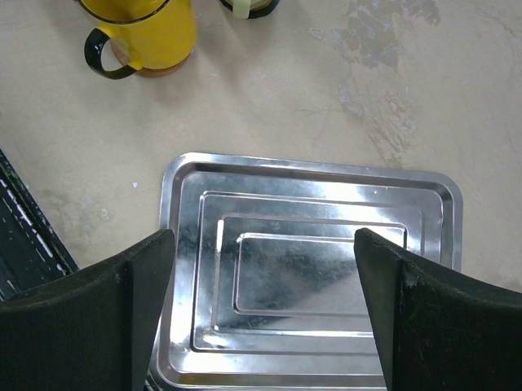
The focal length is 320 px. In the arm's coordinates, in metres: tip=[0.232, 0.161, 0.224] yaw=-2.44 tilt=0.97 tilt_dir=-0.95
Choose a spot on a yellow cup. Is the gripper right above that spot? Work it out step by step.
Yellow cup: at (155, 32)
Going straight down, the gripper lands at: (244, 228)
Gap right in the image: about -0.079 m
Gap up in the image: about 0.166 m
Image right, in the arm's axes = (cos(yaw), sin(yaw)) = (cos(-2.44), sin(-2.44)) = (-0.764, -0.645)
Image up, in the arm's axes = (-sin(yaw), cos(yaw)) = (0.645, -0.764)
Move = gap right * image right + gap up * image up = -0.079 * (-0.764, -0.645) + 0.166 * (0.645, -0.764) = (0.167, -0.076) m
New position = tip + move = (0.232, 0.161) + (0.167, -0.076) = (0.399, 0.085) m
Distance to move = sqrt(0.167^2 + (-0.076)^2) = 0.183 m
Lined up (within 0.02 m)? 0.183 >= 0.02, so no
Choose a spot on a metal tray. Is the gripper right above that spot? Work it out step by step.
Metal tray: at (265, 307)
Going straight down, the gripper lands at: (244, 228)
Gap right in the image: about 0.024 m
Gap up in the image: about -0.090 m
Image right, in the arm's axes = (cos(yaw), sin(yaw)) = (cos(-2.44), sin(-2.44)) = (-0.764, -0.645)
Image up, in the arm's axes = (-sin(yaw), cos(yaw)) = (0.645, -0.764)
Move = gap right * image right + gap up * image up = 0.024 * (-0.764, -0.645) + (-0.090) * (0.645, -0.764) = (-0.076, 0.053) m
New position = tip + move = (0.232, 0.161) + (-0.076, 0.053) = (0.156, 0.214) m
Distance to move = sqrt((-0.076)^2 + 0.053^2) = 0.093 m
Lined up (within 0.02 m)? 0.093 >= 0.02, so no
